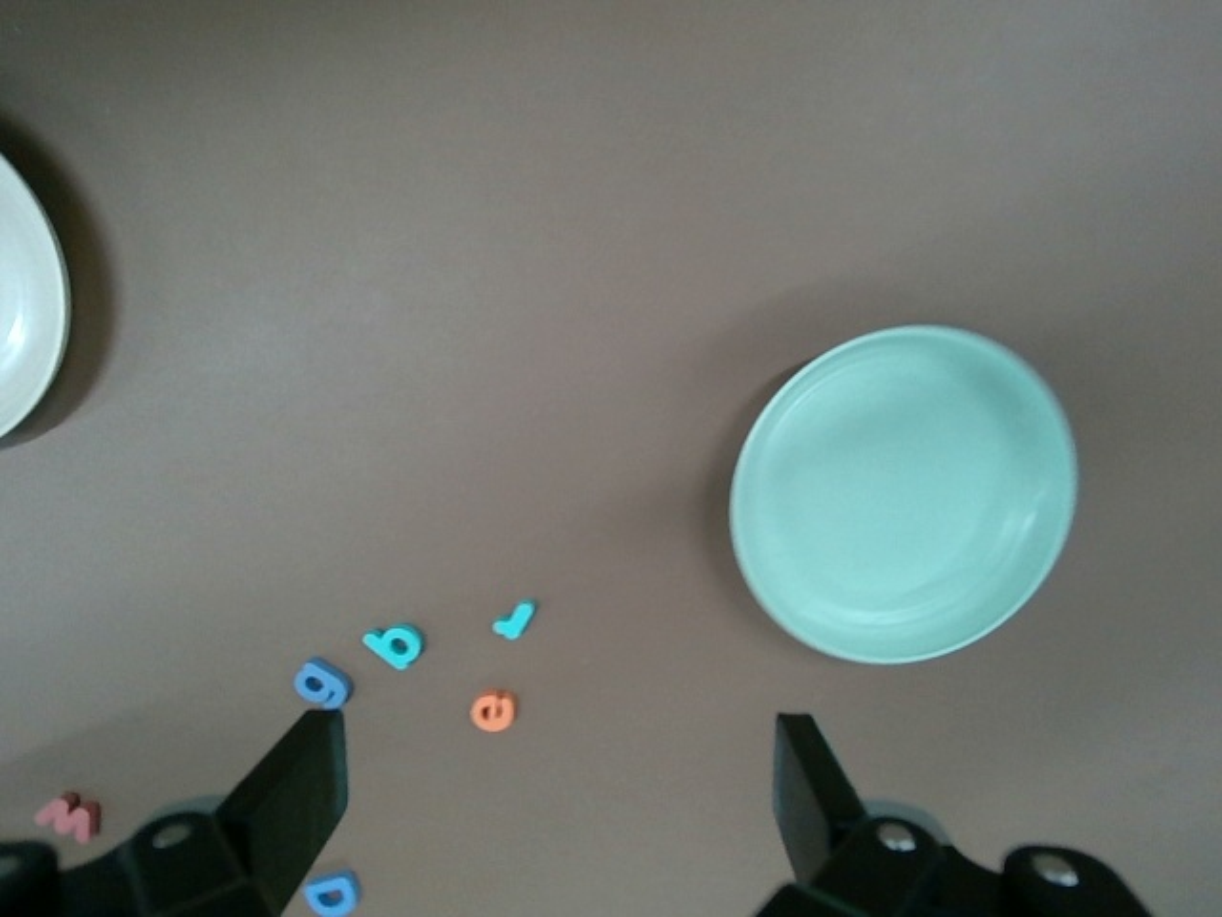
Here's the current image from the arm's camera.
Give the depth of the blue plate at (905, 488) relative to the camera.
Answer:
44.1 cm.
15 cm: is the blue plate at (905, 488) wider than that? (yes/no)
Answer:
Yes.
